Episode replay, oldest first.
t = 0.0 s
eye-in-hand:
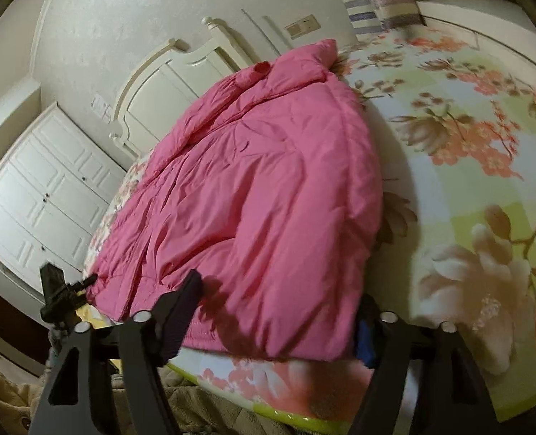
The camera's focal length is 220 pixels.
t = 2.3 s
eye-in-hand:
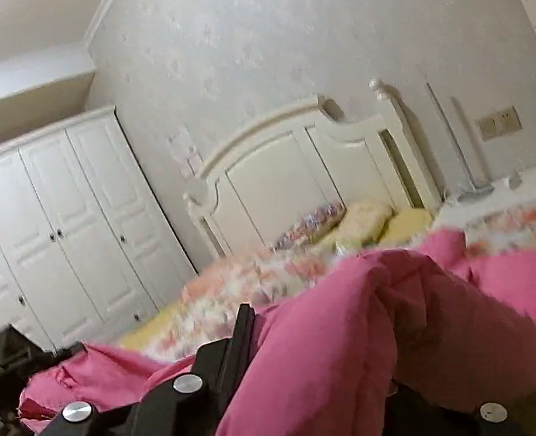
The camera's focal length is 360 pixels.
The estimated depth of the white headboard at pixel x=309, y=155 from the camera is 1.677 m.
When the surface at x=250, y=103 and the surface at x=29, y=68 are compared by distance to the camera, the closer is the surface at x=250, y=103.
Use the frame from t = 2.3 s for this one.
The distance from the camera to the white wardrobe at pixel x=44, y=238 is 2.088 m.
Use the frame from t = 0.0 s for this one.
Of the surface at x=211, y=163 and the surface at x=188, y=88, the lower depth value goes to the surface at x=211, y=163.
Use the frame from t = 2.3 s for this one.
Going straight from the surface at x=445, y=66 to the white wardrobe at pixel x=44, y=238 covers 2.456 m.
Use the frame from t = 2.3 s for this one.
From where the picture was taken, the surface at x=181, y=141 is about 2.274 m away.
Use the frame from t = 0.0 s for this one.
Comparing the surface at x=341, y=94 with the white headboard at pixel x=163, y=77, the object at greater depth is the white headboard at pixel x=163, y=77.
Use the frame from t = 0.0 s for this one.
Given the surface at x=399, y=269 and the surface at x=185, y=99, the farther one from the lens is the surface at x=185, y=99.
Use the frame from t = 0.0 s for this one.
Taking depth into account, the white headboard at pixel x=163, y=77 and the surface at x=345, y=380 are 1.641 m apart.
